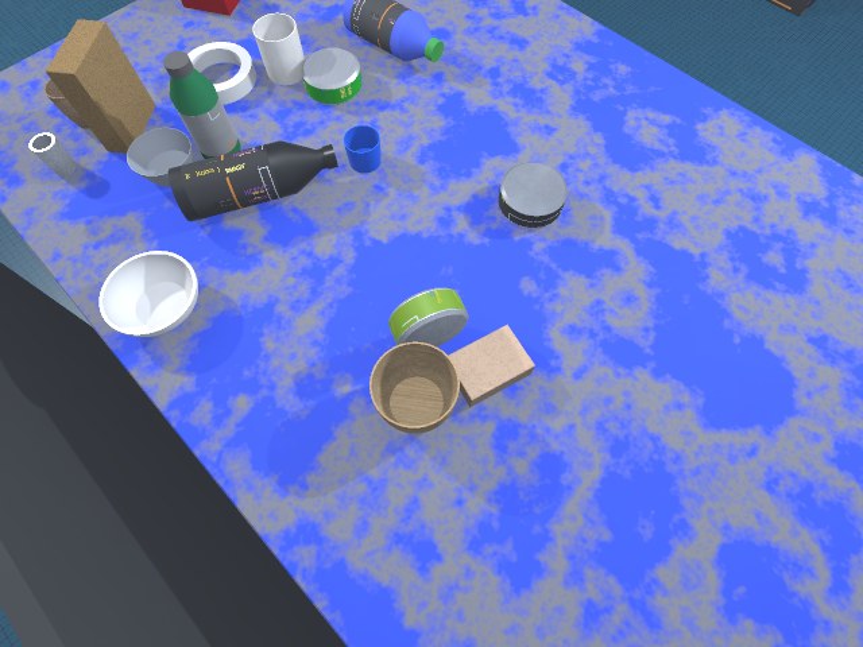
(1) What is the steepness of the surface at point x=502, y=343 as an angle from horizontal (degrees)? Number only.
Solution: 0
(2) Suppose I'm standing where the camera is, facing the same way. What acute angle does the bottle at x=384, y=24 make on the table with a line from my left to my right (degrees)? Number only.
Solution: 38
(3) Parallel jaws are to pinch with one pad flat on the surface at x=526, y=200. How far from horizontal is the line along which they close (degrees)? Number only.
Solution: 90
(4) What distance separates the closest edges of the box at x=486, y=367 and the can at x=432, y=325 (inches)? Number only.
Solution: 0.8
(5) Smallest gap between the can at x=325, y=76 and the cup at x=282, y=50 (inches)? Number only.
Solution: 0.3
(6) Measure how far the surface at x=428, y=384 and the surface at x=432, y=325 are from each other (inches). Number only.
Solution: 3.1
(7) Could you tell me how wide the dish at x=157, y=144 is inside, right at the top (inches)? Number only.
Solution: 3.2
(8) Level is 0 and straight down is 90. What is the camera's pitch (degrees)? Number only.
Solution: 65
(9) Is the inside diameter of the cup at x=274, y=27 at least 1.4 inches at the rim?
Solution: yes
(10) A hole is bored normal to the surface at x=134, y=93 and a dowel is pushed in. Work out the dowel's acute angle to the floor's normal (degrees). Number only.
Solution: 90
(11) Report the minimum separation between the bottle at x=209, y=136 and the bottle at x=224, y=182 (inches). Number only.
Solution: 1.4
